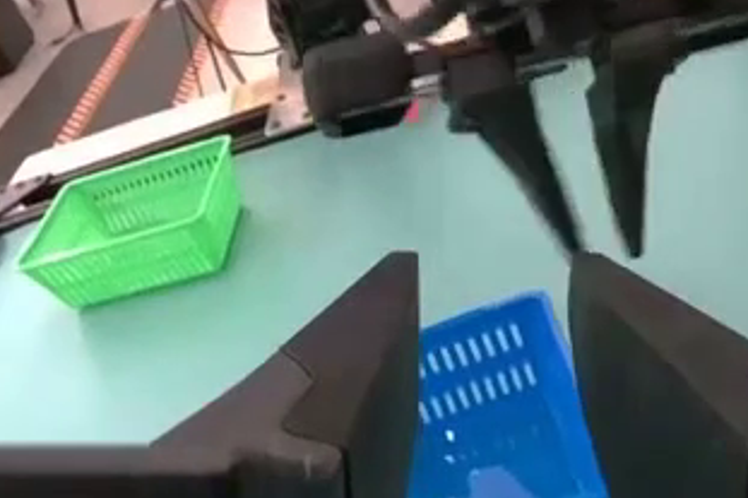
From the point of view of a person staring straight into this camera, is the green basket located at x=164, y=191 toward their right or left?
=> Right.
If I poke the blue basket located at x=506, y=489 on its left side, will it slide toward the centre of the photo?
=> No.
